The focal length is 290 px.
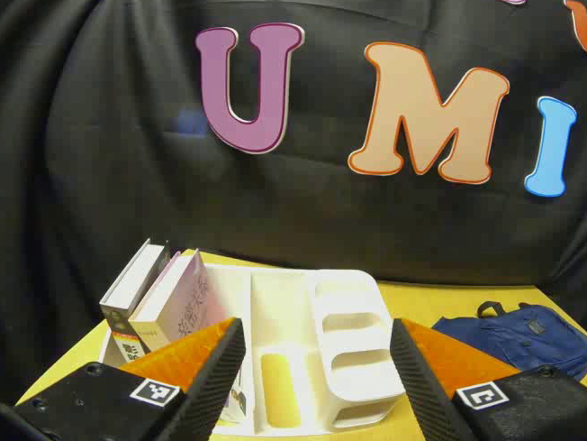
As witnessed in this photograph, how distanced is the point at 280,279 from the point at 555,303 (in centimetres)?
89.4

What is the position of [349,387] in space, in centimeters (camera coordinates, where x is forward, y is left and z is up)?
(23.8, -5.0, -19.0)

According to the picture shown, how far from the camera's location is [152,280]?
0.929 ft

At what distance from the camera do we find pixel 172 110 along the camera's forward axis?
575mm

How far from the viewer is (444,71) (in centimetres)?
41.9

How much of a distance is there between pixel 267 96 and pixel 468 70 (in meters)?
0.404

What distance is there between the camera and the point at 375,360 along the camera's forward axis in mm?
276

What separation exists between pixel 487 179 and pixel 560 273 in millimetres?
525

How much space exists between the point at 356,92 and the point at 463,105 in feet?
0.705

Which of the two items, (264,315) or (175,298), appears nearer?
(175,298)

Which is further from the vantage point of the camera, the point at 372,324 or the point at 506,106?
the point at 506,106

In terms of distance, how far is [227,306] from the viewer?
417 mm

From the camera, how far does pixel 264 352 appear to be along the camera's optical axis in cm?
45.5

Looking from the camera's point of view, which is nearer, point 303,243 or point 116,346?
point 116,346

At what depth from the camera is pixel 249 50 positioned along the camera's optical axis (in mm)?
475

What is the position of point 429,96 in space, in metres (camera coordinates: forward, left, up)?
(0.447, -0.251, 0.263)

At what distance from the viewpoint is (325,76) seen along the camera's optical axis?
47.1 cm

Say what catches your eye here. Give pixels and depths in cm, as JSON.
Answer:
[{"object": "white bookshelf", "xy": [323, 350], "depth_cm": 28.1}]
